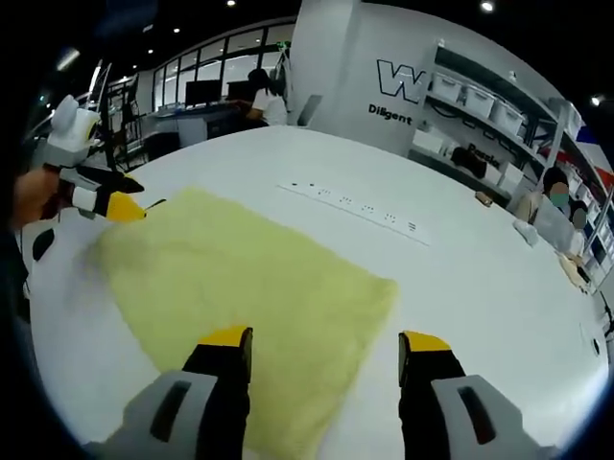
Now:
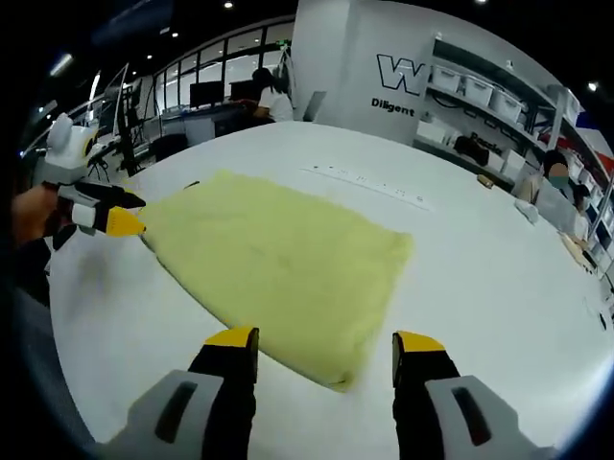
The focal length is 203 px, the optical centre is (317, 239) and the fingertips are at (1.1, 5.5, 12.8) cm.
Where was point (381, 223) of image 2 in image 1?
[363, 265]
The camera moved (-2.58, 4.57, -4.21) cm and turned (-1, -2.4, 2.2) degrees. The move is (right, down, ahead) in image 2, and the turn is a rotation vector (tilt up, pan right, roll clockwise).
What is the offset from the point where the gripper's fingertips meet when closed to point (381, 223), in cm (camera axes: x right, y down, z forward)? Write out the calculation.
Match in image 1: (363, 265)
Lens distortion: small
With the camera's turn undone = (363, 265) rotated by (1, 2.4, -2.2) degrees = (373, 260)
Disparity in y = 260 - 223 = 37 px
Pixels from centre = 260 - 239 = 21 px
Depth = (focal length * move down - pixels from centre * move ahead) / disparity = (203 * 4.57 - 21 * (-4.21)) / 37 = (927.71 - (-88.41)) / 37 = 1016.12 / 37 = 27.5 cm
Right of the camera: about 9.0 cm
Down from the camera: about -2.2 cm
From the fingertips = (right, down, depth) - fingertips = (9.0, -2.2, 27.5) - (1.1, 5.5, 12.8) = (7.9, -7.7, 14.7) cm
Would closing now pinch that exact spot? no
